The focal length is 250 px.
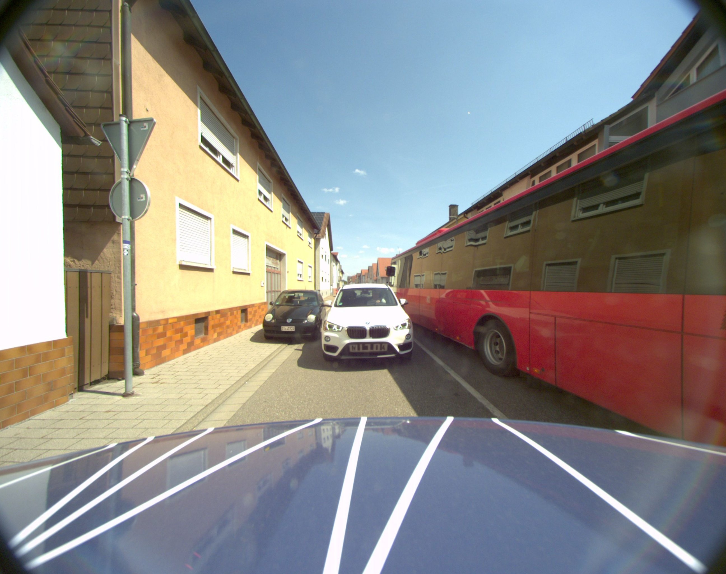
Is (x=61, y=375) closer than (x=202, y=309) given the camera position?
Yes

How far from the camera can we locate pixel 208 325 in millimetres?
6407

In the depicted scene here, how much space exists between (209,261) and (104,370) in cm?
332

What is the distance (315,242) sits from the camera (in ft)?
79.1

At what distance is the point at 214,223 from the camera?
6.89m

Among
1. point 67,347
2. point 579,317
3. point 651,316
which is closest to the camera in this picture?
point 651,316

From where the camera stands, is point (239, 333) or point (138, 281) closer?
point (138, 281)

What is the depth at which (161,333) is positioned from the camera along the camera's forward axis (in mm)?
4841

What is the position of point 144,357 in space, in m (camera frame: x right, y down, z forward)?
(-3.85, 1.18, 4.48)

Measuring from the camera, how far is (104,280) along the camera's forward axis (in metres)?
4.00

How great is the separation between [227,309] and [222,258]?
148 centimetres

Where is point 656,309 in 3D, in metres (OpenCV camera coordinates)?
(2.36, 0.15, 2.06)

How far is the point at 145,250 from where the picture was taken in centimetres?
460

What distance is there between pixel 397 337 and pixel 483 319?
5.06 feet

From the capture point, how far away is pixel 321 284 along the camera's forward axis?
28528mm

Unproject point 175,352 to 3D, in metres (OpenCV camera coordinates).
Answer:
(-3.88, 1.28, 5.24)

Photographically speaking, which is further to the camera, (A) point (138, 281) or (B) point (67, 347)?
(A) point (138, 281)

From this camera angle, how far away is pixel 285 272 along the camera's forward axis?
13952mm

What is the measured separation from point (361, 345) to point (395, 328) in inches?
28.0

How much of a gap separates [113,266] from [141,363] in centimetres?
169

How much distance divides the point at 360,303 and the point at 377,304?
1.13 meters

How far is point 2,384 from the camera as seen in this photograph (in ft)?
8.80

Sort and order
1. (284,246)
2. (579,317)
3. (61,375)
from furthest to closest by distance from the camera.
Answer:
(284,246), (61,375), (579,317)
